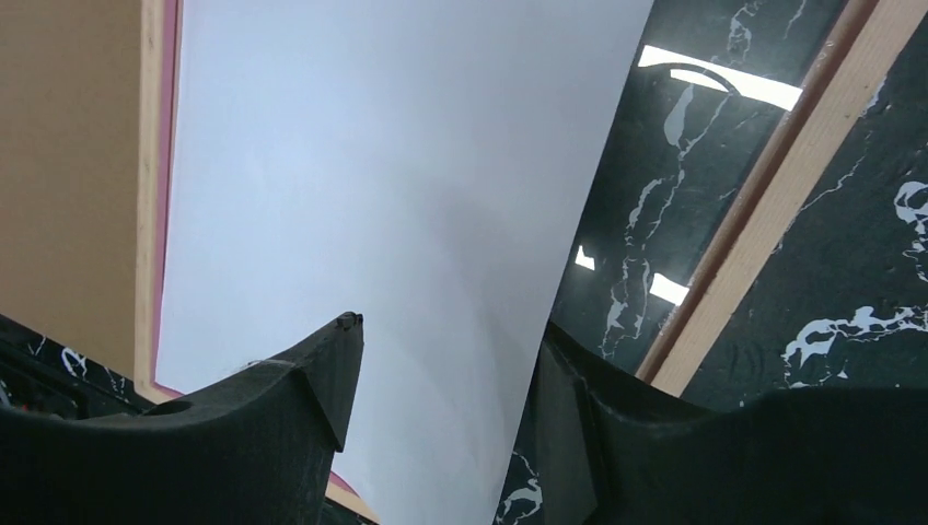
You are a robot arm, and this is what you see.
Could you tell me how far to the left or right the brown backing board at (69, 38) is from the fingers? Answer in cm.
left by 23.4
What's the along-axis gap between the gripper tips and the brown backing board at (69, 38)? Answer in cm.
21.5
